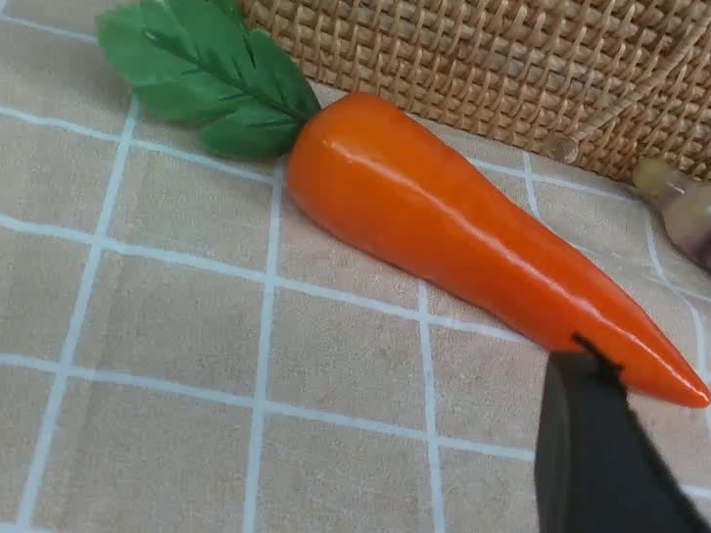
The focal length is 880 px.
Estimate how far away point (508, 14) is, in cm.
28.7
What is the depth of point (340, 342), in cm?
24.9
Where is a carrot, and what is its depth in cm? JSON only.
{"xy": [386, 186], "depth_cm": 25.4}
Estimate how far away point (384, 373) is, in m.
0.247
